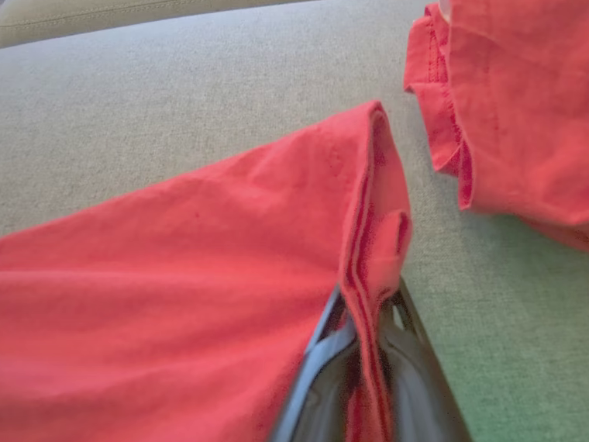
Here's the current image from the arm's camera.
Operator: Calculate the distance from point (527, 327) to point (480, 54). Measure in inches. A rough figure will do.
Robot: They're about 4 inches apart.
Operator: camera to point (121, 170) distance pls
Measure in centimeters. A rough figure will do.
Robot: 22 centimeters from the camera.
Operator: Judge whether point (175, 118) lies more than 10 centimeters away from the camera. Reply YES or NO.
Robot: YES
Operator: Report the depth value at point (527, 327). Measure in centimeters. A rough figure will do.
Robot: Point (527, 327) sits about 12 centimeters away.
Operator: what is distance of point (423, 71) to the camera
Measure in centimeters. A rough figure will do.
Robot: Roughly 16 centimeters.
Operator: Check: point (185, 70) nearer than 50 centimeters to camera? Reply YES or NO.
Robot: YES
